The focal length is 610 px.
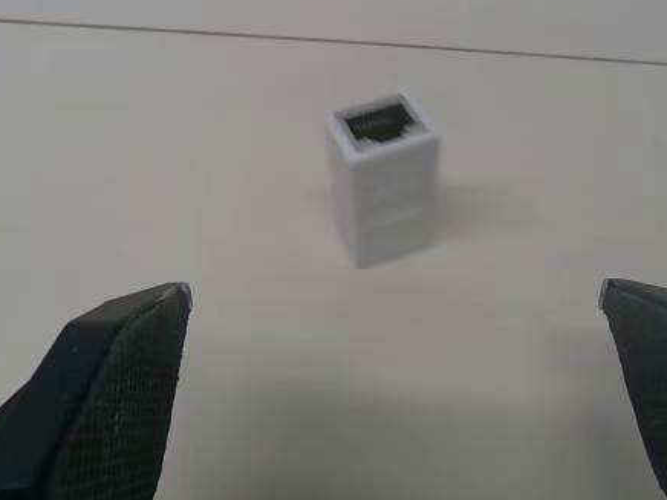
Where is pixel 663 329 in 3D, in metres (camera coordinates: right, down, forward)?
(0.045, 0.011, 0.081)

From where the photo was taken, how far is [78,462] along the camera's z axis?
0.202ft

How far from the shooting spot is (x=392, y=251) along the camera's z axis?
147mm

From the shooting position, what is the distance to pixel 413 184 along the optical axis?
0.134m

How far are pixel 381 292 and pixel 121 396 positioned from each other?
78 mm

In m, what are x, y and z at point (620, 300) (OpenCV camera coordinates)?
(0.046, 0.008, 0.096)

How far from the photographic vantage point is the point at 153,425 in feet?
0.267

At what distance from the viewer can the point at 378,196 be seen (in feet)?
0.435

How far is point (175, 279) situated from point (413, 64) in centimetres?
10.9

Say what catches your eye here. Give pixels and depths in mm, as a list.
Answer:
- white coupler (383, 178): 128 mm

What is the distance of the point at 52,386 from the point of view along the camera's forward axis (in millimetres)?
65

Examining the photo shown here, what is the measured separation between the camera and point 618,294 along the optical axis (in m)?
0.097

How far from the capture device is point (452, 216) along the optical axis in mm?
154
